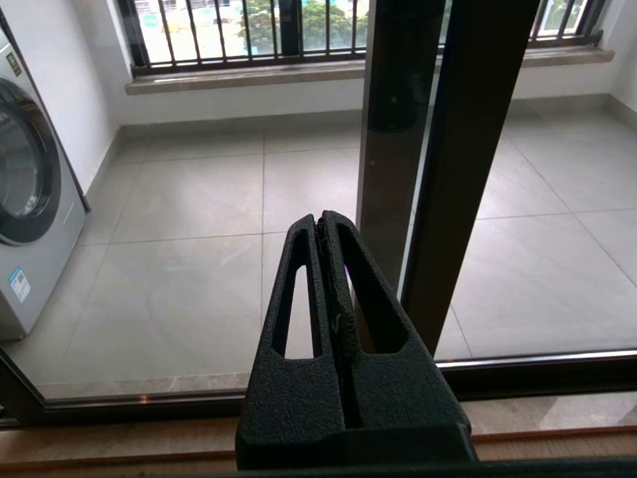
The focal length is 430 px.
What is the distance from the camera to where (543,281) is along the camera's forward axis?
1654 millimetres

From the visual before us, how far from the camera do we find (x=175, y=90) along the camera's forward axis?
7.573 ft

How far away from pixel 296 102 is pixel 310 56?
278mm

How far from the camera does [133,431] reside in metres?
1.117

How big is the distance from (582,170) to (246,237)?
1572 millimetres

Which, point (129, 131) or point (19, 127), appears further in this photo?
point (129, 131)

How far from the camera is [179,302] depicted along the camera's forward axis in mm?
1532

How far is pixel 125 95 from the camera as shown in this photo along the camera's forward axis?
2.289 metres

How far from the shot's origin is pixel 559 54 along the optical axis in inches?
90.99

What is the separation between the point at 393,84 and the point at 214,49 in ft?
6.917

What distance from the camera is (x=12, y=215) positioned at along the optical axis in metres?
1.240

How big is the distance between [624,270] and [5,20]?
230.7cm

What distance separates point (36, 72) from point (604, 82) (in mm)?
2701

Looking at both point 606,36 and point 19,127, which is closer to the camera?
point 19,127

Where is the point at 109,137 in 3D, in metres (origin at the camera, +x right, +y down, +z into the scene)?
(-1.100, -0.536, 2.164)

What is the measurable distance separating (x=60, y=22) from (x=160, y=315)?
4.156 feet

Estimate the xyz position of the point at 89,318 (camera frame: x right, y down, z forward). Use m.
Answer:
(-0.819, 0.284, 1.461)

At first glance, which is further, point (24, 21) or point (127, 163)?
point (127, 163)

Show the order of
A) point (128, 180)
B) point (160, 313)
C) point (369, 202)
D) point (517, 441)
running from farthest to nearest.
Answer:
point (128, 180) > point (160, 313) > point (517, 441) > point (369, 202)

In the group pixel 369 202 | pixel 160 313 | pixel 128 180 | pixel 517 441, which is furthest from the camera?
pixel 128 180

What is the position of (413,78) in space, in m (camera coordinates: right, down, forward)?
(0.122, -0.210, 0.569)

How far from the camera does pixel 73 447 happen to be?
42.39 inches

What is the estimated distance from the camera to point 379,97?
593mm
